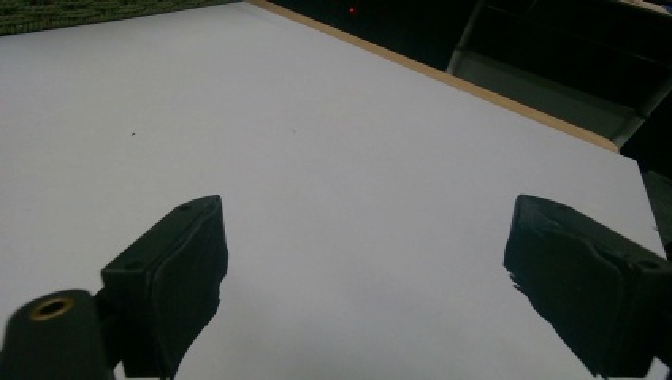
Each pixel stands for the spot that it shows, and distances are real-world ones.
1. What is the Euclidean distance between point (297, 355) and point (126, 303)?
0.104 m.
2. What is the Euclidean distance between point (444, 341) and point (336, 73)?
0.297 m.
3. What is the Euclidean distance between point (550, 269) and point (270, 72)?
0.322 m.
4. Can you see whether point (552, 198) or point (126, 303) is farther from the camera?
Point (552, 198).
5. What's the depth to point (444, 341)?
0.167 m.
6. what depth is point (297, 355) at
0.148 m.
